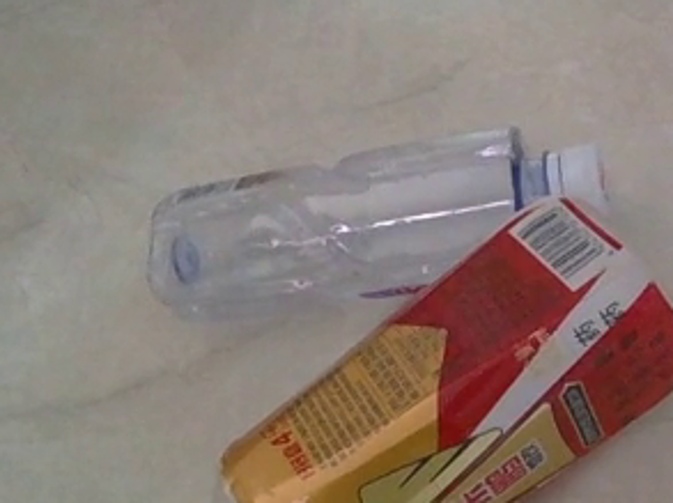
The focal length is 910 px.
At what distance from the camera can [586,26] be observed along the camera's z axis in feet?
1.40

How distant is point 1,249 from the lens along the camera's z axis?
0.51 metres

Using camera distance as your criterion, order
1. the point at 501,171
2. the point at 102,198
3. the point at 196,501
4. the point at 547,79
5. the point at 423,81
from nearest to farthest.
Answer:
the point at 501,171, the point at 196,501, the point at 547,79, the point at 423,81, the point at 102,198

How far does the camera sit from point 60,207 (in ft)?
1.67

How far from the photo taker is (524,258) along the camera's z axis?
270 mm

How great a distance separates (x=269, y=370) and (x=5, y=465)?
0.414ft

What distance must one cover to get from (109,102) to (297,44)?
0.398 feet

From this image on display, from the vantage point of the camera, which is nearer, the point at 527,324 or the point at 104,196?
the point at 527,324

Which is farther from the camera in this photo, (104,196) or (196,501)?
(104,196)

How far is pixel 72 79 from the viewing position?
0.59 meters

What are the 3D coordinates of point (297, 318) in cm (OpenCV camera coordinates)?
(-1.6, 2.9, 38.5)

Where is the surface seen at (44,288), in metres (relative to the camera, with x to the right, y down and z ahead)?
(-0.143, 0.019, 0.469)

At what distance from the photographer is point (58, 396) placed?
1.360ft

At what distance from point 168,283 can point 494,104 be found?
168 millimetres

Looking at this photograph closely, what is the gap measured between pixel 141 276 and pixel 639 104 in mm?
243

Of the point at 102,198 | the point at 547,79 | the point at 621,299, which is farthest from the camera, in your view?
the point at 102,198

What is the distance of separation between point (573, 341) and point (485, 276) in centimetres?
3.6

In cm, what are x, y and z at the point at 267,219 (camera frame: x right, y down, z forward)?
(-2.6, -1.2, 35.6)

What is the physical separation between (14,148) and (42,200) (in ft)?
0.22

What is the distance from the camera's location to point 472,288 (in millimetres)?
272

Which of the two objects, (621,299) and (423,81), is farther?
(423,81)

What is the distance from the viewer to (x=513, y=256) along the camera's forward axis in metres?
0.27

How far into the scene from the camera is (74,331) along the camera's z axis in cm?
43.9
